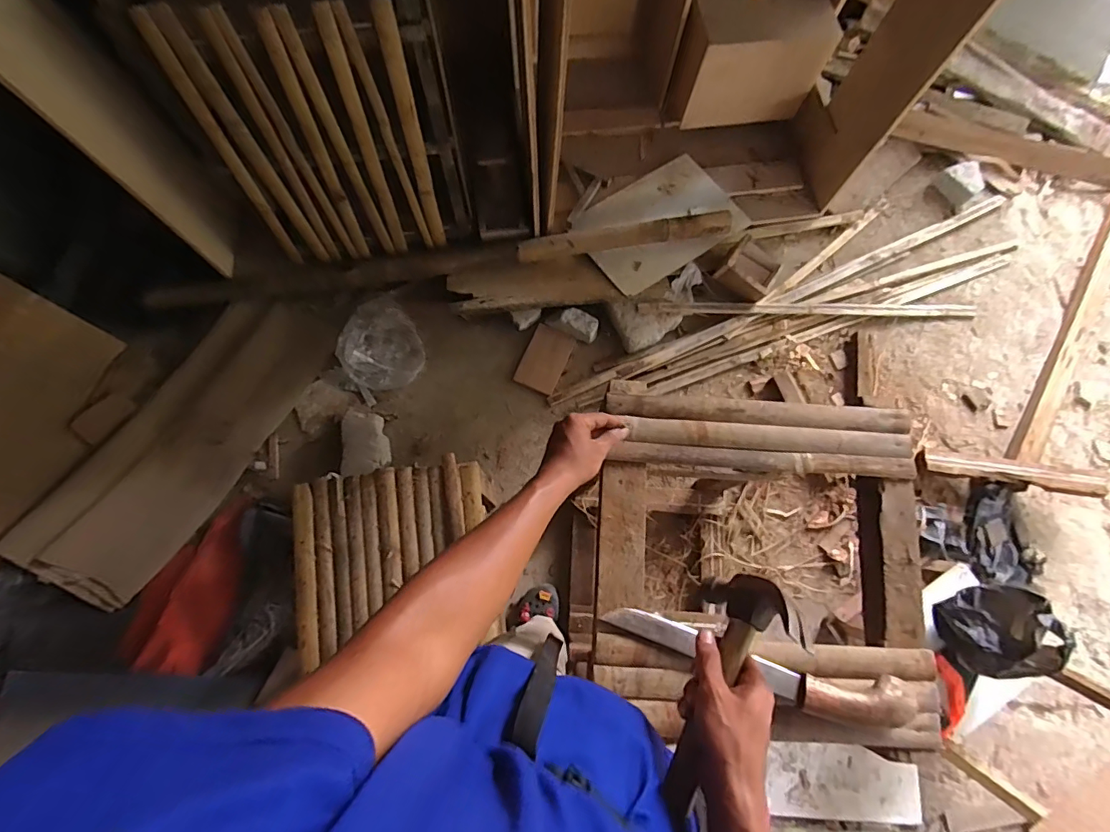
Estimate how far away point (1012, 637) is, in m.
0.951
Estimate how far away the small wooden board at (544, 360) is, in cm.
151.5
